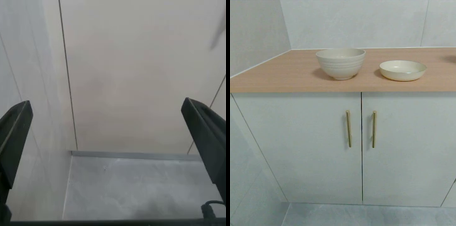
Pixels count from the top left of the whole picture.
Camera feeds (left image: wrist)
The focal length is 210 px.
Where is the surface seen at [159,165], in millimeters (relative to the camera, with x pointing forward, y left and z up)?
(876, -190, -220)

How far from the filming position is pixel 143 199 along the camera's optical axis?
761mm

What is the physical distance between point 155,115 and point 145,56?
0.210 metres

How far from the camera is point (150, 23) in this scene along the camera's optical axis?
438 mm

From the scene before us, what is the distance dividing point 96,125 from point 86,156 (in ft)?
0.838

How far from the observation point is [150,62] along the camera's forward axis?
507 millimetres

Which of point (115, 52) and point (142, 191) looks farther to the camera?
point (142, 191)

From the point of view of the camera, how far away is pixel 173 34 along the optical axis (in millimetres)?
458

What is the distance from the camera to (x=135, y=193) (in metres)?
0.773

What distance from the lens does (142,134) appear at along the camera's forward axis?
0.699m

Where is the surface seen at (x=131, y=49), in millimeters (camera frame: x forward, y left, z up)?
(478, -41, 147)

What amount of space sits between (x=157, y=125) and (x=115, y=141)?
0.152 metres

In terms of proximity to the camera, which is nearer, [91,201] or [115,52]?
[115,52]

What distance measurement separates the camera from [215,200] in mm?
782

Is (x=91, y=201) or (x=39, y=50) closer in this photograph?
(x=39, y=50)

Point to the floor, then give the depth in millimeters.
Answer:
[130, 188], 784 millimeters

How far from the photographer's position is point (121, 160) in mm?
854

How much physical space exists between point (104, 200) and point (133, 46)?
1.791 ft
